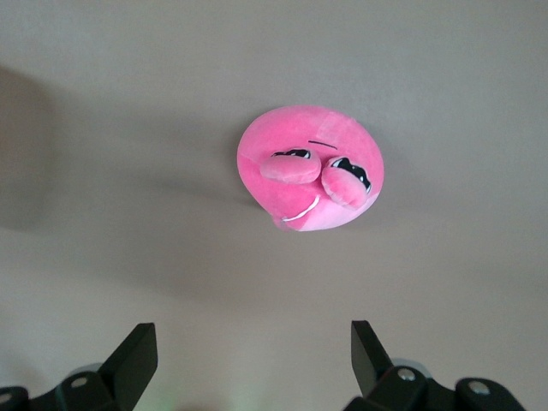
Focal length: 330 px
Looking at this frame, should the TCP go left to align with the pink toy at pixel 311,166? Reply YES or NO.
NO
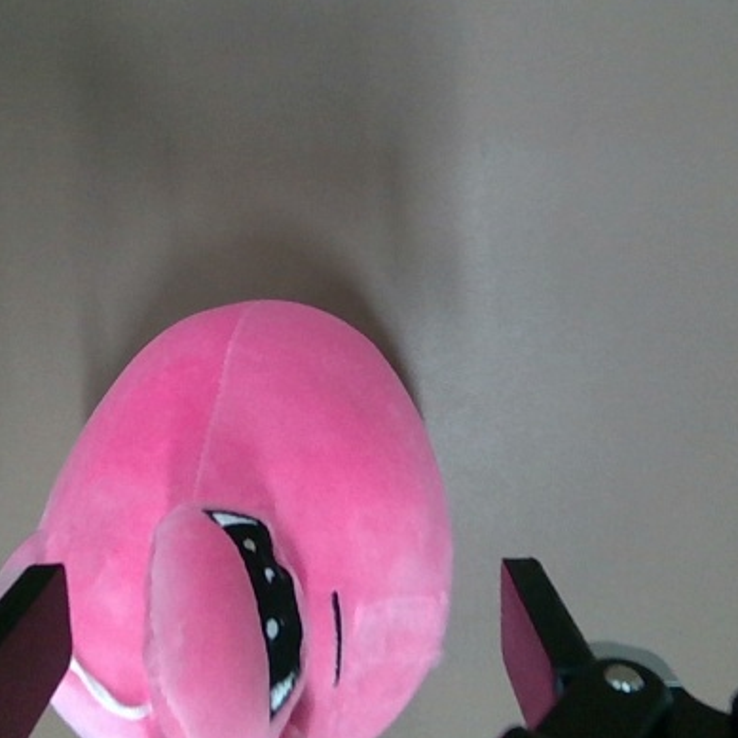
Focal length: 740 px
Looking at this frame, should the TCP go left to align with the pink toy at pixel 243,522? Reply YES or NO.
YES
